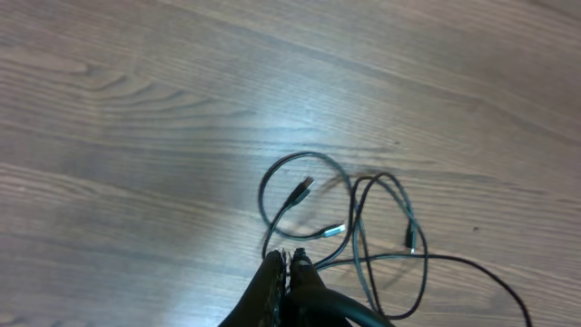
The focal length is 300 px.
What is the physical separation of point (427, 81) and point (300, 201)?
0.23 metres

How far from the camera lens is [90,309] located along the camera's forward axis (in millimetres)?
335

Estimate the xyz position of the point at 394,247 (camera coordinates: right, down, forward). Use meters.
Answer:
(0.140, 0.114, 0.402)

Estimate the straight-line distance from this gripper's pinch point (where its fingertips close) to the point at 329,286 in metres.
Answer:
0.33

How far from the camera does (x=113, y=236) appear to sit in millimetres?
333

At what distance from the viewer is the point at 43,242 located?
1.051 feet

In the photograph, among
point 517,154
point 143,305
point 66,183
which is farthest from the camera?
point 517,154

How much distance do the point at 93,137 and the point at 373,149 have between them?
1.083ft

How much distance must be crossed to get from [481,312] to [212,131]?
1.537ft

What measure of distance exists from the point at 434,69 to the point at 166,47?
1.107 ft

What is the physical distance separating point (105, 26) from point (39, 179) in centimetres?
17.9

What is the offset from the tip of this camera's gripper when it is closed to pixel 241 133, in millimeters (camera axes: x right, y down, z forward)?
(-58, -69, 256)

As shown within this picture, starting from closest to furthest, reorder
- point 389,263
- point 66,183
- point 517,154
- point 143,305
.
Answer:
point 66,183, point 143,305, point 389,263, point 517,154

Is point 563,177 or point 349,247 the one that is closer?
point 349,247

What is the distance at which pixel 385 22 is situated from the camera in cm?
37.5

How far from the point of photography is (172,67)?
331 millimetres

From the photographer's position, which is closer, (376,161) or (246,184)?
(246,184)

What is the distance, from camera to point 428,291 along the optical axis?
16.48 inches

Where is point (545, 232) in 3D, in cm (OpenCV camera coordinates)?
(39.0, 10.6, 44.9)

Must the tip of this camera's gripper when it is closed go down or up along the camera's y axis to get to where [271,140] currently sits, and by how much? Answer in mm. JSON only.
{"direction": "up", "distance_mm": 62}

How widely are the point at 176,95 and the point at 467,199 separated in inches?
16.16

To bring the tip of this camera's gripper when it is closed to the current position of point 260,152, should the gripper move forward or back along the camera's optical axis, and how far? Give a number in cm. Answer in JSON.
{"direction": "forward", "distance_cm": 26.2}

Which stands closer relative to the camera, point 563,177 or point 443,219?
point 443,219

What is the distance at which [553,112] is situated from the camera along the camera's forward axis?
1.427 feet

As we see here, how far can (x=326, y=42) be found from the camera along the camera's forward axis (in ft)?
1.19

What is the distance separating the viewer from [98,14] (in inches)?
12.32

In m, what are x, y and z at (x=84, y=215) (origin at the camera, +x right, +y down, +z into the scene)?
(-0.231, 0.058, 0.326)
